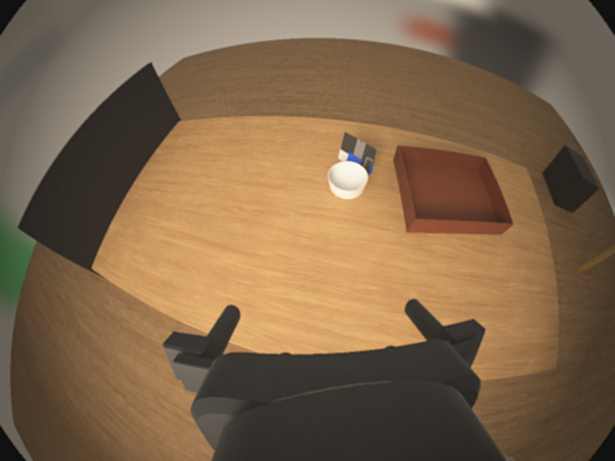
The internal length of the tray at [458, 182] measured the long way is 10 in.
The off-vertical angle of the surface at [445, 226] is 1 degree.
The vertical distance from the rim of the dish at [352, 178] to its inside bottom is 1 in.
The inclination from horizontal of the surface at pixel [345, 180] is 0 degrees.
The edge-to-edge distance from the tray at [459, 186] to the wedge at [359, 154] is 2 in.
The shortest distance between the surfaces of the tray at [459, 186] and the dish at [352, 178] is 3 in.
